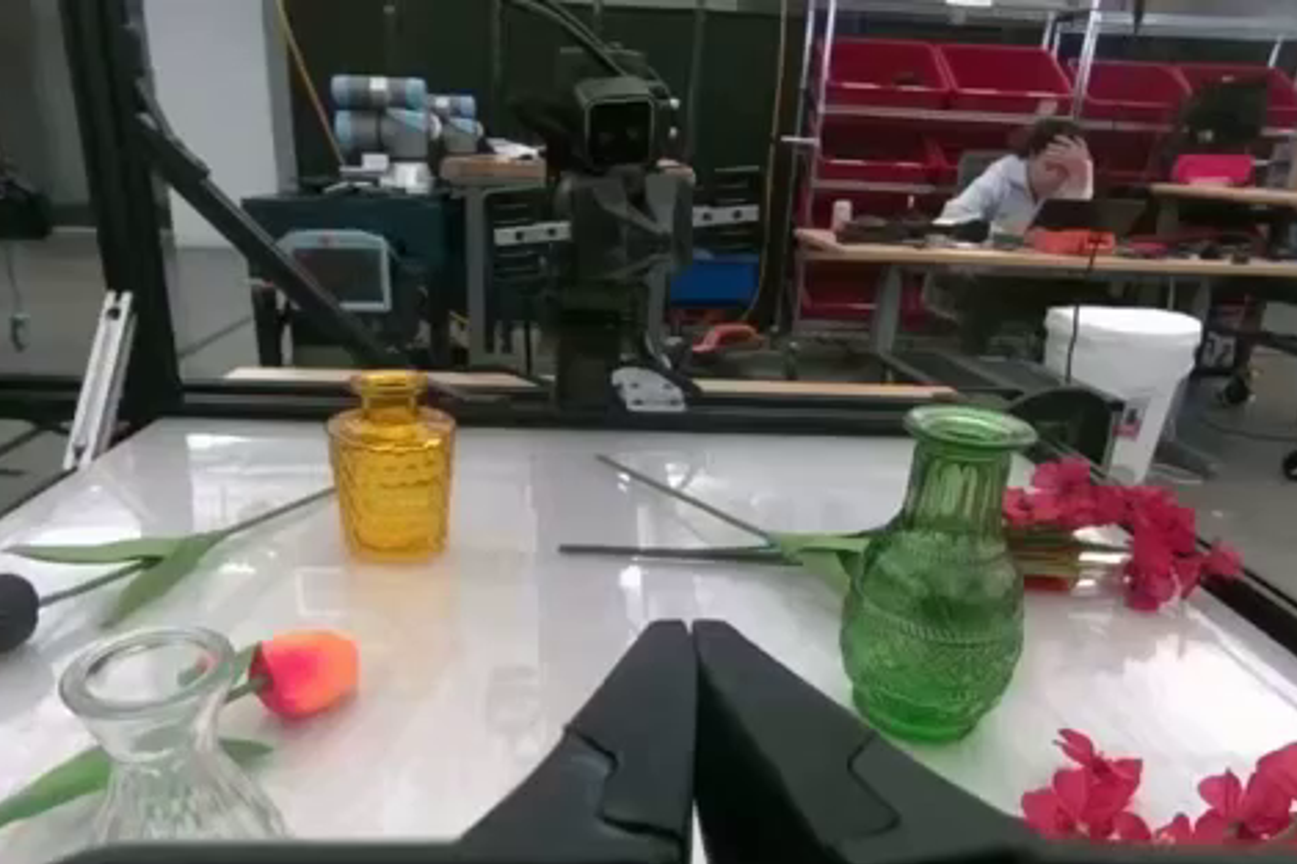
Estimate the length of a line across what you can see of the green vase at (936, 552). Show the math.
Actual size ≈ 13.6 cm
Edges: (926, 739), (945, 406)
Size in the image = √((945 − 926)² + (739 − 406)²) = 334 px
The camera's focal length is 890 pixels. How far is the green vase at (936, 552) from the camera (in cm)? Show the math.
Depth = focal length × actual size ÷ size in the image = 890 × 13.6 ÷ 334 = 36.2 cm
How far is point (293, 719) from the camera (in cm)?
36.9
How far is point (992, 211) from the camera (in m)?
3.366
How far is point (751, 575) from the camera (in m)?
0.513
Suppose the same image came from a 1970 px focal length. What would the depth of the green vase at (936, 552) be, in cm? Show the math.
Depth = focal length × actual size ÷ size in the image = 1970 × 13.6 ÷ 334 = 80.2 cm
